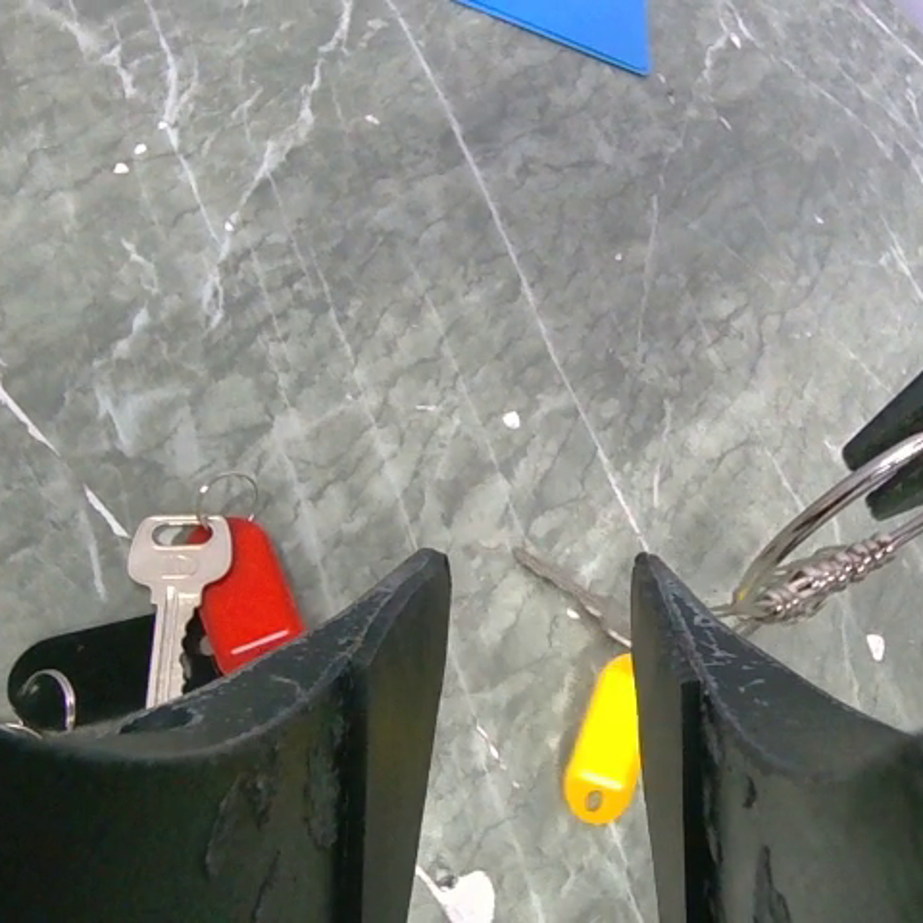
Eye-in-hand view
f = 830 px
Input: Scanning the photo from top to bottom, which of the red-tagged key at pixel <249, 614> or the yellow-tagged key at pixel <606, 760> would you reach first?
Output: The red-tagged key
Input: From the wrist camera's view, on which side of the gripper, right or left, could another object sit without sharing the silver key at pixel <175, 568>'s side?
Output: Right
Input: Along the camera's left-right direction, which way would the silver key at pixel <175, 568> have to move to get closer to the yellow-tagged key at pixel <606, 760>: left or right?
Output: Right
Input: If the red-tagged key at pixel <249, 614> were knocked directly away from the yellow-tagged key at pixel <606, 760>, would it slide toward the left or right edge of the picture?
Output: Left
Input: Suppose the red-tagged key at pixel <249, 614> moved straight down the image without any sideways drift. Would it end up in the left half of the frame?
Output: Yes
